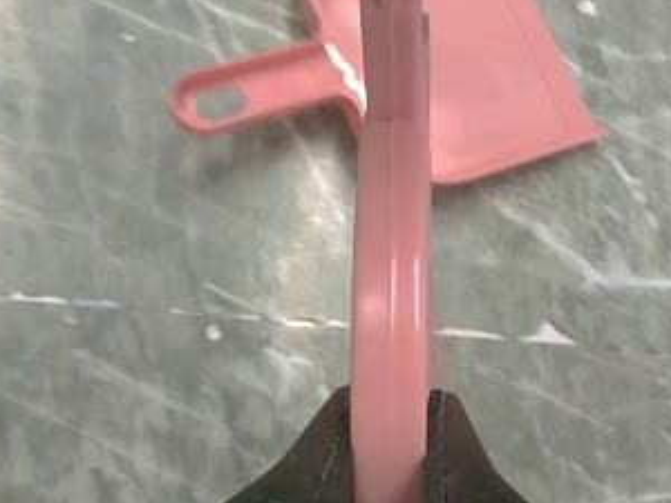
Which direction should a lid resting on the thin pink handle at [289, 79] be shifted in the image to cover the dustpan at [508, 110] instead, left or right?
Answer:
right
As the camera sees it, on which side, right or left, is the dustpan free to be touched without a sideways swipe also catching the thin pink handle?
Answer:
right
